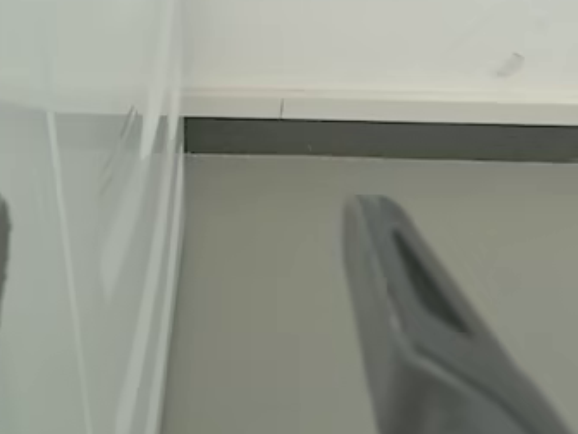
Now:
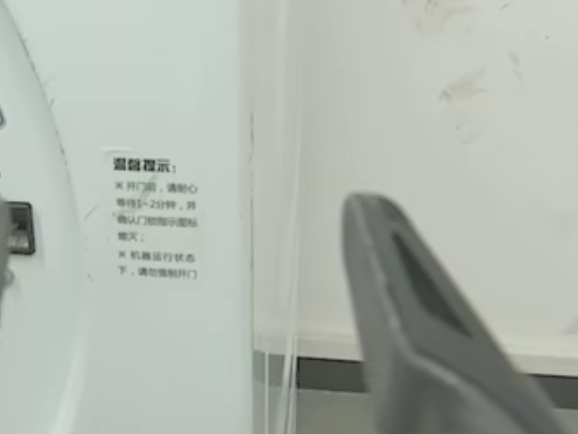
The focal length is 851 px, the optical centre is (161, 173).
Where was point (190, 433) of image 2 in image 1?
out of view
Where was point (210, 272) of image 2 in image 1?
out of view
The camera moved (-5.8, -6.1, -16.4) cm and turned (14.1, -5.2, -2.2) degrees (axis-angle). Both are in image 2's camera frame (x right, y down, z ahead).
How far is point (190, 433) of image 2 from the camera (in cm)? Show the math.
Match in image 1: out of view, so can't triangulate
Depth by eye ≈ 33.4 cm
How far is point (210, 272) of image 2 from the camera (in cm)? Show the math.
Match in image 1: out of view, so can't triangulate
Depth by eye ≈ 30.6 cm
